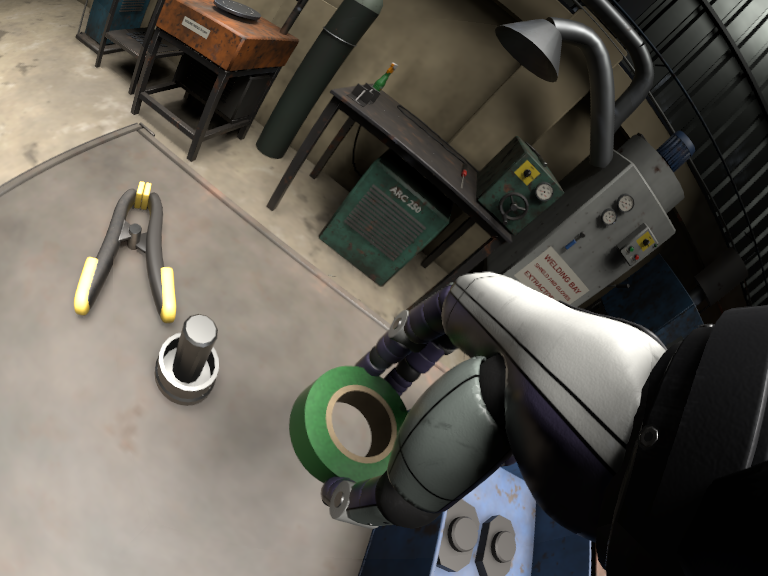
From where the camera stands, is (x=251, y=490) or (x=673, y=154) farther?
(x=673, y=154)

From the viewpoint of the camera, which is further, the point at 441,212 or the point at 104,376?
the point at 441,212

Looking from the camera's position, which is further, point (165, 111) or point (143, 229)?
point (165, 111)

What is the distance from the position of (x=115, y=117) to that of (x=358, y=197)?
164.6 centimetres

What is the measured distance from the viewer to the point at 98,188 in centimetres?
27.3

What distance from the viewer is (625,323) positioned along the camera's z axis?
67 mm

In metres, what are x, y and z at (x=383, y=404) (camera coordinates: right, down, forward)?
(0.000, 0.061, 0.173)

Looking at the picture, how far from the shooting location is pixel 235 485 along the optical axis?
0.721 ft

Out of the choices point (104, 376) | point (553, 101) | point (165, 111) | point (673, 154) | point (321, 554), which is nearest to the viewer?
point (104, 376)

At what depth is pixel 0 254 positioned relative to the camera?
0.168m

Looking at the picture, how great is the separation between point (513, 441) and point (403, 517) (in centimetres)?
4.4

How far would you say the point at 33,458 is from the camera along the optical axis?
0.127 meters

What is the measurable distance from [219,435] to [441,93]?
226.7cm

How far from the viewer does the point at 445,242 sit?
239.7 centimetres

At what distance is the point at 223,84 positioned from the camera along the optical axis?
141.2cm

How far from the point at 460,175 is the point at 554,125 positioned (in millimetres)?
841

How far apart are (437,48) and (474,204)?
1.134m

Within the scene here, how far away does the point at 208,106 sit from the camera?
1.480 m

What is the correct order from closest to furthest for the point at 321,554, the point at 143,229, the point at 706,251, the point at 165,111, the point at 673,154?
the point at 321,554
the point at 143,229
the point at 673,154
the point at 165,111
the point at 706,251

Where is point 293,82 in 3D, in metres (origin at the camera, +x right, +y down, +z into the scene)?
(-0.565, -1.282, 1.842)

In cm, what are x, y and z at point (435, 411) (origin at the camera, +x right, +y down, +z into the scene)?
(1.3, 3.1, 8.1)

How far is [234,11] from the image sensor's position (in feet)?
4.142

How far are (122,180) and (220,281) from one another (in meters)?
0.176
